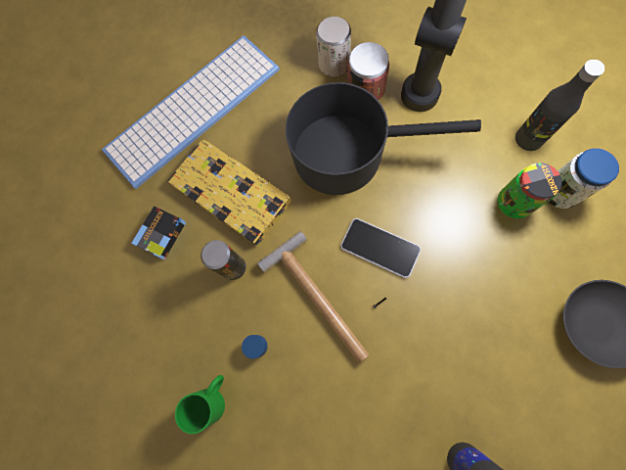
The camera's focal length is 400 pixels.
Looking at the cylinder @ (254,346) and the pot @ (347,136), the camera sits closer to the cylinder.
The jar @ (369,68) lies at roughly 81.7 centimetres from the camera.
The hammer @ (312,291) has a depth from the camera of 78.5 centimetres.
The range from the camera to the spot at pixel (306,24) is 98.2 centimetres.
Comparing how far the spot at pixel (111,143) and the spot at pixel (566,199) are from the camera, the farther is the spot at pixel (111,143).
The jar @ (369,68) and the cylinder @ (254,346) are 59.9 centimetres apart.
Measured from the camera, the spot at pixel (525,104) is 88.7 centimetres away.
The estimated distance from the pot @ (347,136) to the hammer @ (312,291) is 35.5 centimetres.
